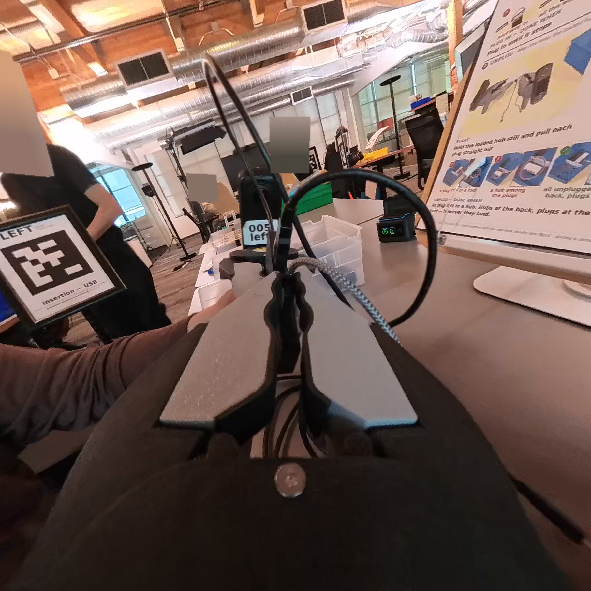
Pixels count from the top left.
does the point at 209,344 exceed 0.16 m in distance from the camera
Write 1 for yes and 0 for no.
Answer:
0
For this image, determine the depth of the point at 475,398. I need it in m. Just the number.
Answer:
0.23
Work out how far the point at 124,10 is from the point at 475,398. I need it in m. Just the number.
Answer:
5.60
